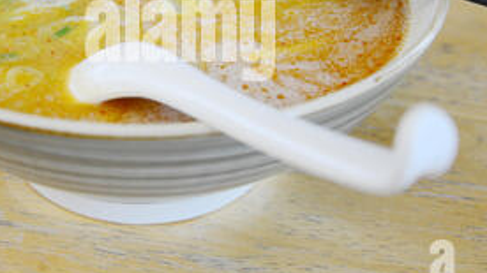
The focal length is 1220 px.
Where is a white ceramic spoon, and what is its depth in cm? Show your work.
Position in the image: (270, 124)
Endpoints: (76, 67), (447, 169)
Span in pixels = √((447 - 76)² + (169 - 67)²) = 385 px
True span ≈ 11.2 cm
Distance from the camera = focal length × true span / span in pixels = 1220 × 11.2 / 385 = 35.5 cm
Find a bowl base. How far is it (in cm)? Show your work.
Position in the image: (142, 206)
Endpoints: (32, 185), (251, 187)
Span in pixels = √((251 - 32)² + (187 - 185)²) = 219 px
True span ≈ 8.1 cm
Distance from the camera = focal length × true span / span in pixels = 1220 × 8.1 / 219 = 45.1 cm
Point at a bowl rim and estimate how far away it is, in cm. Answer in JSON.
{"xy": [101, 125], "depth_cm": 37.2}
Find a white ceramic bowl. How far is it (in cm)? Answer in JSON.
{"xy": [124, 147], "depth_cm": 37.4}
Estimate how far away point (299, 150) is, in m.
0.349
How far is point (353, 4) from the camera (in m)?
0.482
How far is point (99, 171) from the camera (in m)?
0.385
